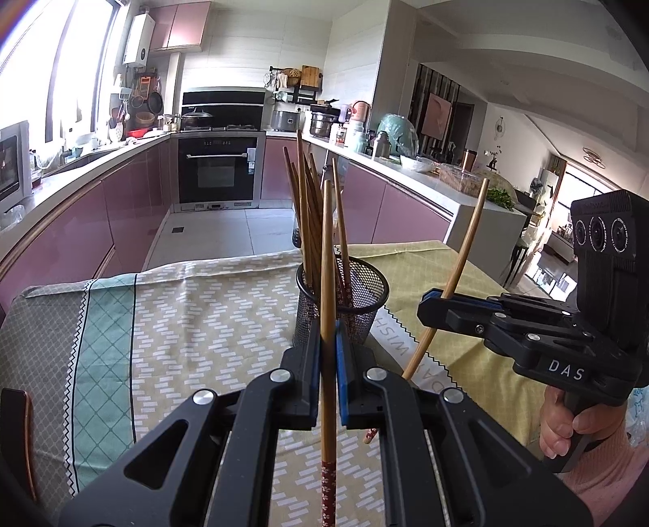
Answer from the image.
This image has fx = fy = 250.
the patterned tablecloth at (203, 324) distance to camera	27.2 centimeters
viewer distance to the spot at pixel (351, 433)	19.3 centimeters
range to the spot at pixel (264, 383)	7.4 centimeters
